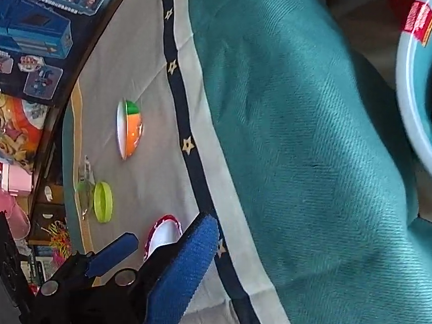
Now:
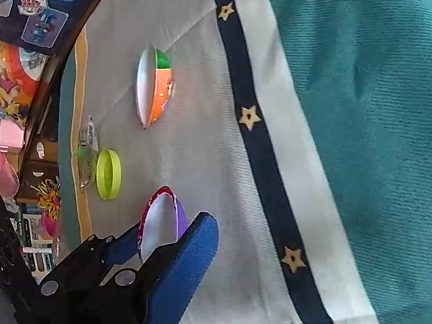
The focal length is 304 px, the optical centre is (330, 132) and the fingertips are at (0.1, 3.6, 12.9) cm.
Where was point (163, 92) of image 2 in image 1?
[134, 132]
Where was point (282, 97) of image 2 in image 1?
[205, 128]
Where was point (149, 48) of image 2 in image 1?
[122, 99]
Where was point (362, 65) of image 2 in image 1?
[250, 98]
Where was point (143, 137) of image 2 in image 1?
[124, 169]
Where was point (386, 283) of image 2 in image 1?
[276, 262]
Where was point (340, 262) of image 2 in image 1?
[246, 248]
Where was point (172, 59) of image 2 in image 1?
[141, 106]
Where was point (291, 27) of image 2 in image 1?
[210, 75]
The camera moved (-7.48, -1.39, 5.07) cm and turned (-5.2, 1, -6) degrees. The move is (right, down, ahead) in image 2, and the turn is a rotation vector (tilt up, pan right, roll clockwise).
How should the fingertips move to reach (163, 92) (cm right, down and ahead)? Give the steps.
Match in image 1: (134, 132)
Lens distortion: too large to triangulate
Depth by eye ~ 21.5 cm
Right of the camera ~ -13.4 cm
Down from the camera ~ -3.2 cm
From the fingertips = (right, down, depth) - fingertips = (-13.4, -3.2, 21.5) - (0.1, 3.6, 12.9) = (-13.5, -6.8, 8.6) cm
Is that point where the fingertips would close? no
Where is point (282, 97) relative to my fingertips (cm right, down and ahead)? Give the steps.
Match in image 1: (205, 128)
Lens distortion: too large to triangulate
Depth by eye ~ 17.8 cm
Right of the camera = (x - centre x) * depth / focal length = (282 - 330) * 17.8 / 304 = -2.8 cm
Down from the camera = (y - centre y) * depth / focal length = (97 - 132) * 17.8 / 304 = -2.0 cm
From the fingertips = (right, down, depth) - fingertips = (-2.8, -2.0, 17.8) - (0.1, 3.6, 12.9) = (-2.9, -5.6, 4.9) cm
Is that point where the fingertips would close? no
